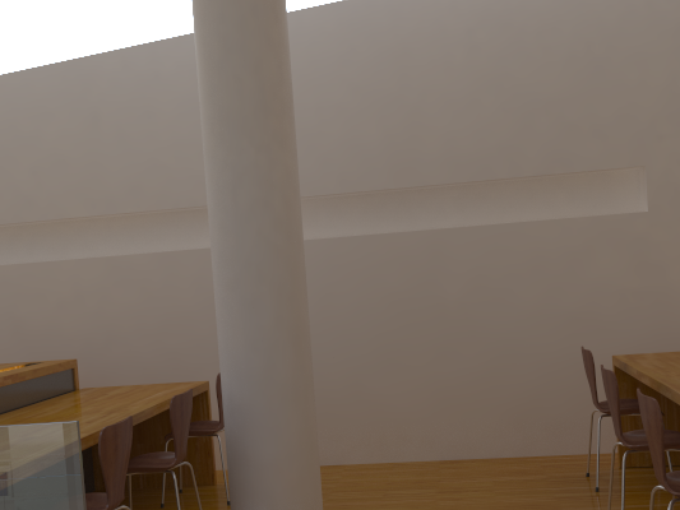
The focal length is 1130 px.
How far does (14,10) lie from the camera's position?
7.22 meters

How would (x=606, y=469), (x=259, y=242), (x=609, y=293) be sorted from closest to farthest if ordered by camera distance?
(x=259, y=242) < (x=606, y=469) < (x=609, y=293)

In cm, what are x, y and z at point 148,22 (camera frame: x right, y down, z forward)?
(-120, -145, 713)

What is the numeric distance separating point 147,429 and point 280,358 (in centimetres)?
176

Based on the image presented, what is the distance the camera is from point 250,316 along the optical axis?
500 centimetres

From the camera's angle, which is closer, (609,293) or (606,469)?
(606,469)

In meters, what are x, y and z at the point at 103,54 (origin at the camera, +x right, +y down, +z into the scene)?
(-1.47, -1.24, 7.04)

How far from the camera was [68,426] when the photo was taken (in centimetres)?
325

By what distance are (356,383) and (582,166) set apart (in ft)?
5.96

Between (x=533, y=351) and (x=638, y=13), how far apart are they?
2.00 meters

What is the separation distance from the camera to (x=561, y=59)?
22.2 ft

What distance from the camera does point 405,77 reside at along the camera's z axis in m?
6.85

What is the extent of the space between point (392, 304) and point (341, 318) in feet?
1.04

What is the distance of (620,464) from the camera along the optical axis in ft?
20.3

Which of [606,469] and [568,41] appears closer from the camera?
[606,469]

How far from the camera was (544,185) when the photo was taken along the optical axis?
275 inches

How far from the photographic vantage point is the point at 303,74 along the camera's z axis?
6.91 meters

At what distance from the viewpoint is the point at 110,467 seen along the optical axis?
3.81 meters

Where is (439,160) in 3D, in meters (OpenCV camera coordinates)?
(0.58, -0.55, 6.82)

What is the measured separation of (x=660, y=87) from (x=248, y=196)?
2863 millimetres

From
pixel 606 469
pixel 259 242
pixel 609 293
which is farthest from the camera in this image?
pixel 609 293

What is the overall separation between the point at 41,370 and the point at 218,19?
2135 mm
